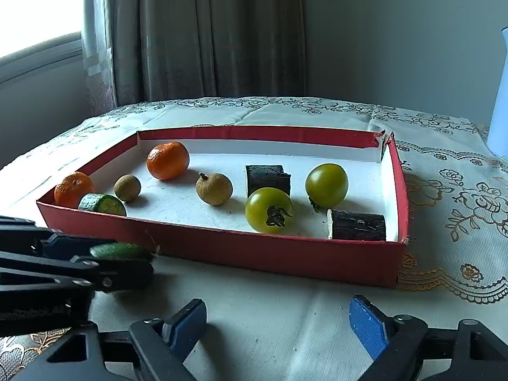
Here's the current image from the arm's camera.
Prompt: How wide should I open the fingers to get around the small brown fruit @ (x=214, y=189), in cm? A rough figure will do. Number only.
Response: 3

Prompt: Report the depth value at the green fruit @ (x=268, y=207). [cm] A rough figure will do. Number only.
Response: 20

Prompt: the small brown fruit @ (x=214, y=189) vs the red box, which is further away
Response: small brown fruit

